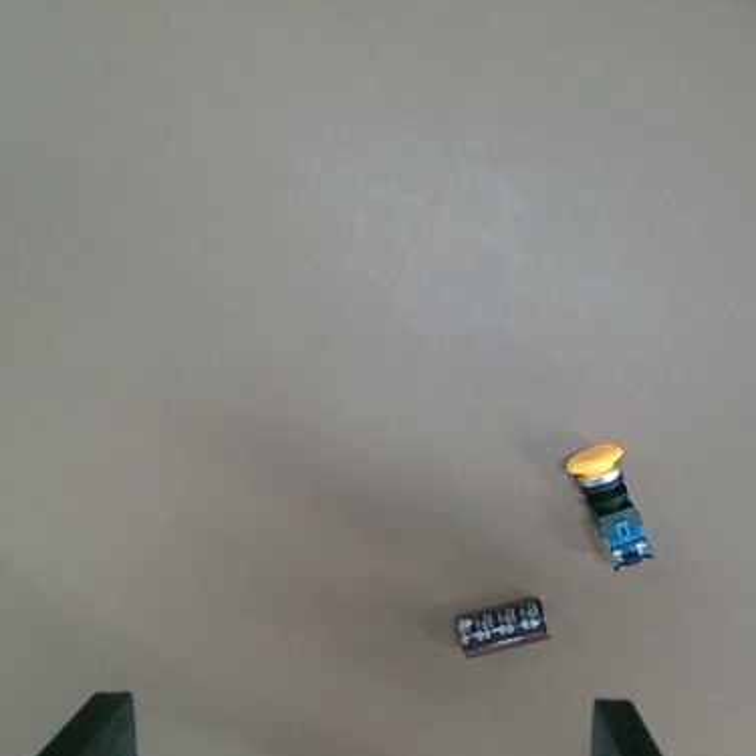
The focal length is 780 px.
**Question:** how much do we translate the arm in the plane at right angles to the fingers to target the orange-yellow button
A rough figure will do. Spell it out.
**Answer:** Right: thirteen centimetres, then up: zero centimetres.

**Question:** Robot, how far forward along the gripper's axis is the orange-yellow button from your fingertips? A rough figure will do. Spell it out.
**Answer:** Thirty-five centimetres.

